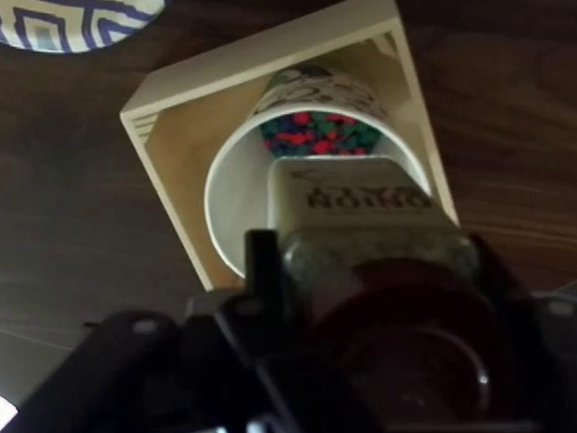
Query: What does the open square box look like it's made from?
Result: It looks like it's made of pale, light-coloured wood.
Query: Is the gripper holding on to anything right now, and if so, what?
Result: It's holding an onion salt container with a dark red end.
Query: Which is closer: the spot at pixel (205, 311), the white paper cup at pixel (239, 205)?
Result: spot at pixel (205, 311)
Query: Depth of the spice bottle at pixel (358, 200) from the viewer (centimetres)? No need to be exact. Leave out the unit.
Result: 17
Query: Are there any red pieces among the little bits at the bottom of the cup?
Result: Yes, several red ones.
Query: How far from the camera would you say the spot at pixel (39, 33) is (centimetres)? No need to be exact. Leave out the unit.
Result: 31
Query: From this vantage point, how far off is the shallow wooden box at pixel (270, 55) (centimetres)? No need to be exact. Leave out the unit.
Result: 30
